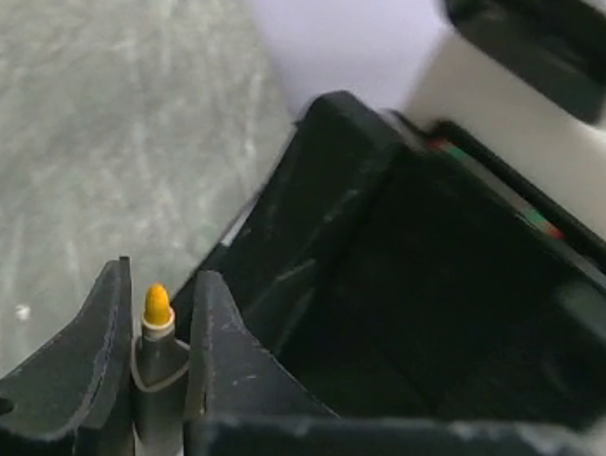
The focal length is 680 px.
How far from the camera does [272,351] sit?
179 millimetres

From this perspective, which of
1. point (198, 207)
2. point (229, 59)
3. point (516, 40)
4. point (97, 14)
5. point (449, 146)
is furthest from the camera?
point (229, 59)

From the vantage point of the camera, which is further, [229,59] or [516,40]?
[229,59]

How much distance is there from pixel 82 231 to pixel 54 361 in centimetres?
34.2

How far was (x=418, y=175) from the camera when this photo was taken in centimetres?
15.1

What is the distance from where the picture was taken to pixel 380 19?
2.331 feet

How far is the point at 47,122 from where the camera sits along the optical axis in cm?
39.9

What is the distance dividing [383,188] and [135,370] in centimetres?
8.5

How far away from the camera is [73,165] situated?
415 mm

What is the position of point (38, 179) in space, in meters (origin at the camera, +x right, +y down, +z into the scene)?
(-0.157, -0.029, 0.385)

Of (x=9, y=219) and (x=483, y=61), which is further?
(x=9, y=219)

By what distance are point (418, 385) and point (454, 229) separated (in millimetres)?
38

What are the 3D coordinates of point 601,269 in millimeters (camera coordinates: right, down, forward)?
(60, 8, 147)

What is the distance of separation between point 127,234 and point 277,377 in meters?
0.38

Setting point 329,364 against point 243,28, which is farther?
point 243,28

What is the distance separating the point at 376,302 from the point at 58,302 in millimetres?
276

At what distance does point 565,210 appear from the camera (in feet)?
0.49

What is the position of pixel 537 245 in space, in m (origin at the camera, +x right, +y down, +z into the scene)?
(0.045, 0.003, 0.138)

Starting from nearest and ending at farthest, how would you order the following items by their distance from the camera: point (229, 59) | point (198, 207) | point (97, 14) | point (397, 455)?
point (397, 455)
point (97, 14)
point (198, 207)
point (229, 59)

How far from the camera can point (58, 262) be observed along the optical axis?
15.35 inches

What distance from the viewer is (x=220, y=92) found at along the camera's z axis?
601mm

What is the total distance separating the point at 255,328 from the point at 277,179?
0.119 feet

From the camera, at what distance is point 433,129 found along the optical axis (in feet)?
0.54
